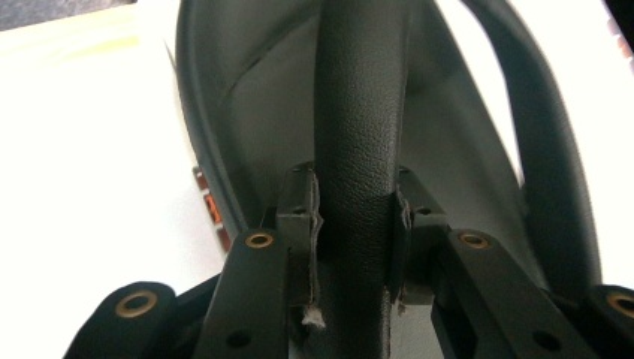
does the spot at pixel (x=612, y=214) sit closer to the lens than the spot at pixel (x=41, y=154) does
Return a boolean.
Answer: False
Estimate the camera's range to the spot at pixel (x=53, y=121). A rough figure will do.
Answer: About 29 centimetres
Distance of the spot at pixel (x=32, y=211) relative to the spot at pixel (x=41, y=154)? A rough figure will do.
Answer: About 5 centimetres
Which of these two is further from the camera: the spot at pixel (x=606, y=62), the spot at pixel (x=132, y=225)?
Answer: The spot at pixel (x=606, y=62)
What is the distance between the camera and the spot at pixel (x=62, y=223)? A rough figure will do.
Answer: About 28 centimetres
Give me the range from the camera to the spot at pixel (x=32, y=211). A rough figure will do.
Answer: About 28 centimetres
